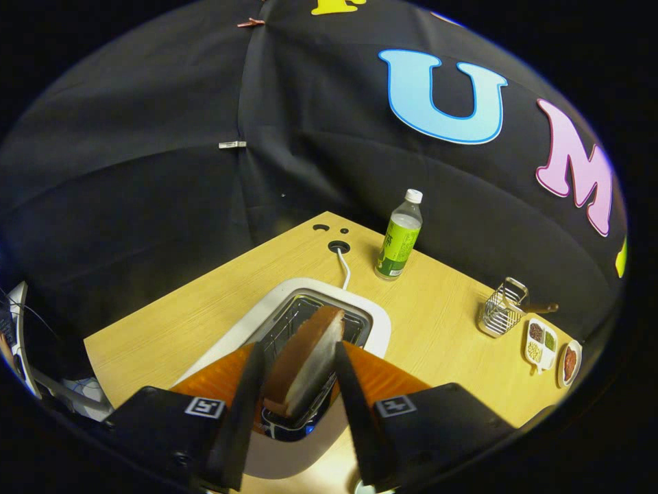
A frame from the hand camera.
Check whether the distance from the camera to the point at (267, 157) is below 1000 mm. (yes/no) Yes
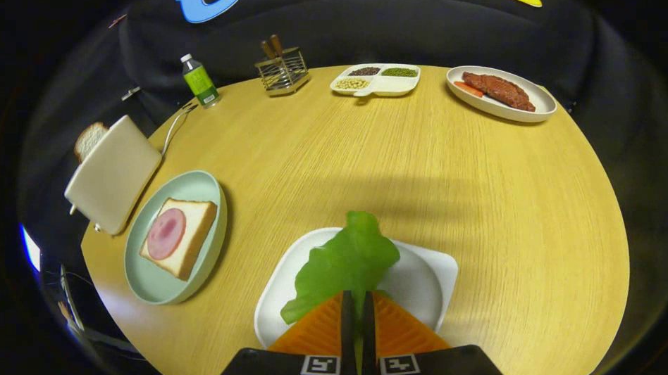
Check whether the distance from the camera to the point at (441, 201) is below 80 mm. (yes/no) No
